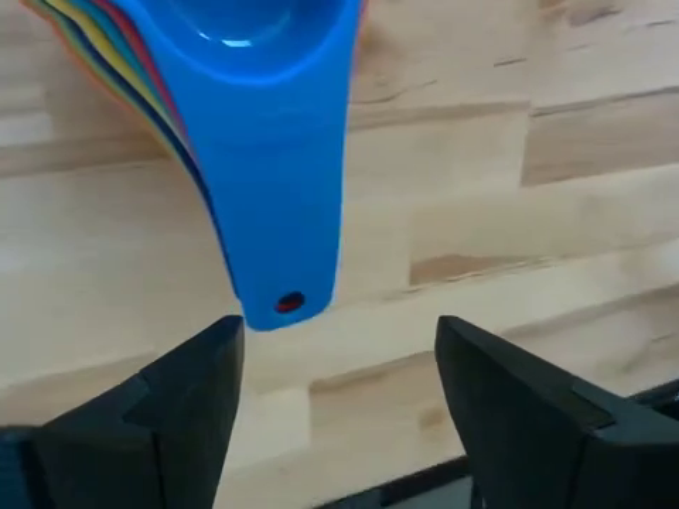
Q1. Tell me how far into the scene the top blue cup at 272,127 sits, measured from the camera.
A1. 4.3 inches

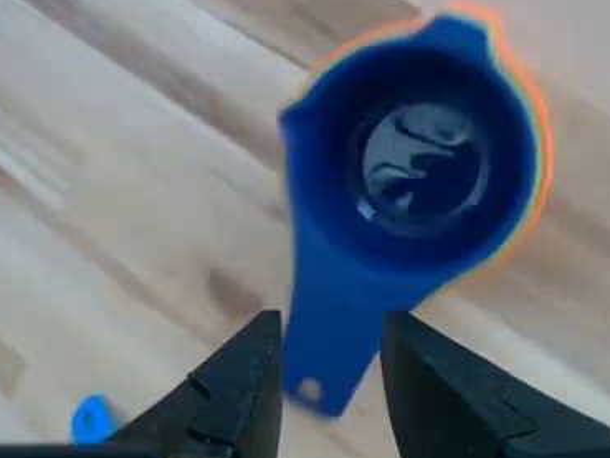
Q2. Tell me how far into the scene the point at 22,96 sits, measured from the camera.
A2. 11.4 inches

